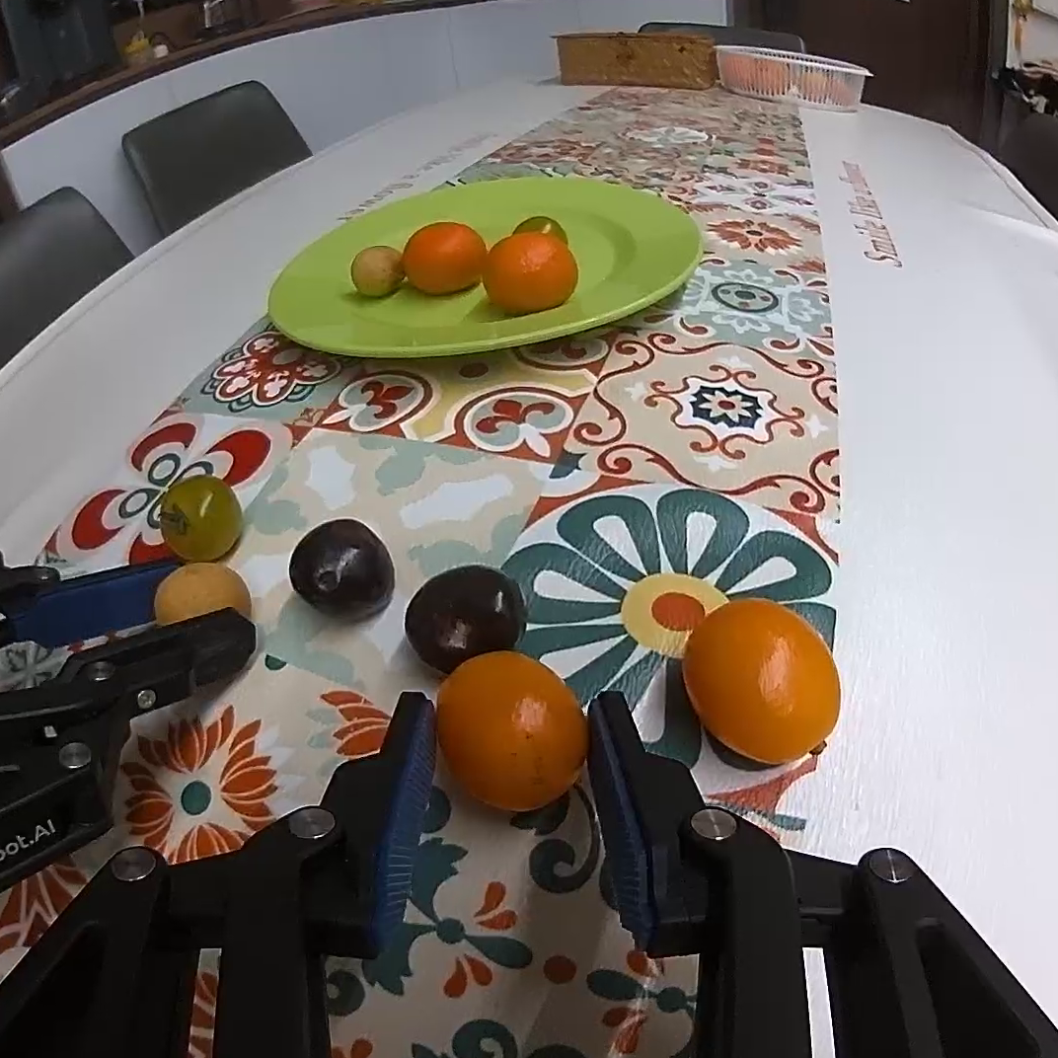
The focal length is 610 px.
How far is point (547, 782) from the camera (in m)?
0.111
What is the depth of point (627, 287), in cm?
23.4
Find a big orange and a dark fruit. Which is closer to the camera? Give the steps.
Big orange: pixel (443, 259), depth ≈ 25.6 cm
Dark fruit: pixel (465, 615), depth ≈ 13.6 cm
Comparison: 13.6 < 25.6
Closer to the camera: dark fruit
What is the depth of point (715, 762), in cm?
12.7
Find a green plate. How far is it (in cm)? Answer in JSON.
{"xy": [636, 245], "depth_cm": 27.5}
